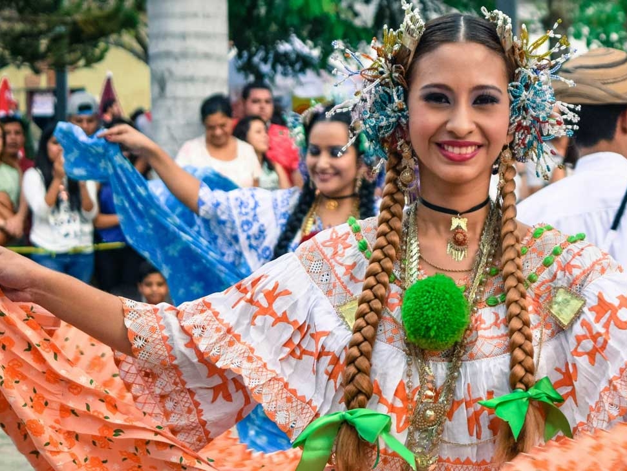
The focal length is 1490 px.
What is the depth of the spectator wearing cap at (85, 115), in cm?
1114.1
